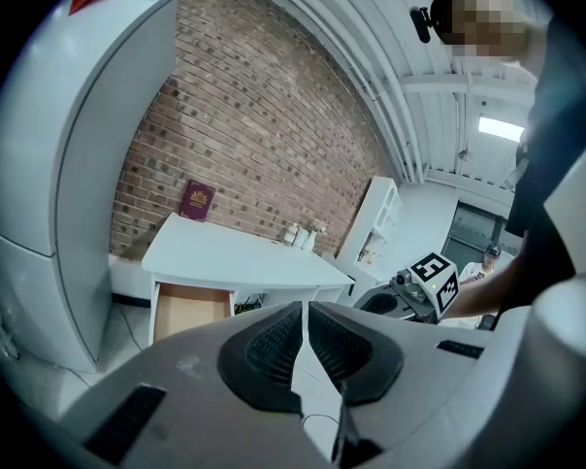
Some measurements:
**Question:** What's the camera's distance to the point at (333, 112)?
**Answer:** About 105.2 centimetres.

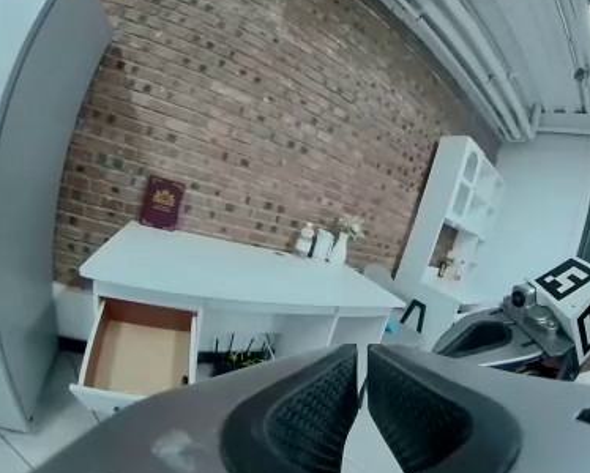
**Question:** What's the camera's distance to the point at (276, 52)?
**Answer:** About 105.8 centimetres.

